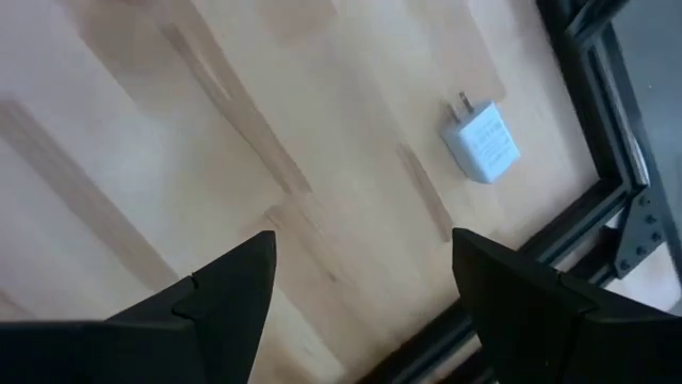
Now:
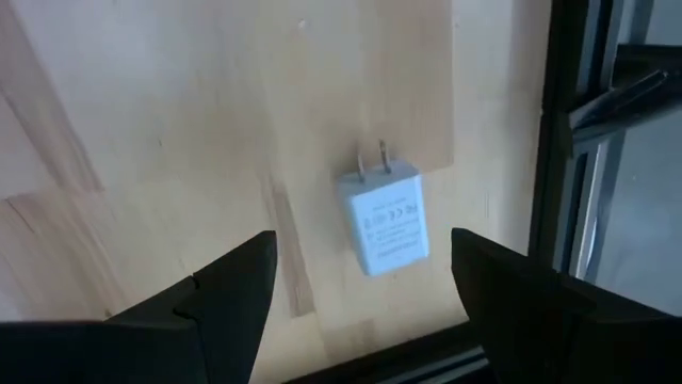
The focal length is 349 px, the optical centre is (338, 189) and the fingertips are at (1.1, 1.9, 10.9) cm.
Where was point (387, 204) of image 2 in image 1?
[482, 128]
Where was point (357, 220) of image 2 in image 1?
[468, 145]
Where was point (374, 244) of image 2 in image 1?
[484, 158]
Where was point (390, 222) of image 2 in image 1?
[489, 139]
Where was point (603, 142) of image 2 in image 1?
[599, 34]
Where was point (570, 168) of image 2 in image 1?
[585, 61]
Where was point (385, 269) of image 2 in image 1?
[498, 173]
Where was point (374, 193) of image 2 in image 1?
[471, 124]
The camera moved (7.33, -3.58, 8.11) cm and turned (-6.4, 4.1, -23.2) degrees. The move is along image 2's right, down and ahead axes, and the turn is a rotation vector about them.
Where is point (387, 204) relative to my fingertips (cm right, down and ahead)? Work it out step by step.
Match in image 1: (482, 128)
Lens distortion: small
Corrected for the turn = (482, 128) rotated by (6.4, -4.1, 23.2) degrees = (476, 147)
Disparity in x = 476 - 387 = 89 px
Pixels from centre = 476 - 338 = 138 px
Depth = (focal length * move right - pixels from centre * move ahead) / disparity = (349 * 7.33 - 138 * 8.11) / 89 = (2558.17 - 1119.18) / 89 = 1438.99 / 89 = 16.2 cm
Right of the camera = (x - centre x) * depth / focal length = (387 - 338) * 16.2 / 349 = 2.3 cm
Down from the camera = (y - centre y) * depth / focal length = (204 - 189) * 16.2 / 349 = 0.7 cm
Offset = (right, down, depth) - fingertips = (2.3, 0.7, 16.2) - (1.1, 1.9, 10.9) = (1.2, -1.2, 5.3) cm
Between the fingers? no
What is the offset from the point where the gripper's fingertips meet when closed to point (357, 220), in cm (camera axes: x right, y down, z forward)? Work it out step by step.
Match in image 1: (468, 145)
Lens distortion: small
Corrected for the turn = (468, 145) rotated by (6.4, -4.1, 23.2) degrees = (457, 157)
Disparity in x = 457 - 357 = 100 px
Pixels from centre = 457 - 338 = 119 px
Depth = (focal length * move right - pixels from centre * move ahead) / disparity = (349 * 7.33 - 119 * 8.11) / 100 = (2558.17 - 965.09) / 100 = 1593.08 / 100 = 15.9 cm
Right of the camera = (x - centre x) * depth / focal length = (357 - 338) * 15.9 / 349 = 0.9 cm
Down from the camera = (y - centre y) * depth / focal length = (220 - 189) * 15.9 / 349 = 1.4 cm
Offset = (right, down, depth) - fingertips = (0.9, 1.4, 15.9) - (1.1, 1.9, 10.9) = (-0.2, -0.5, 5.0) cm
Between the fingers? no
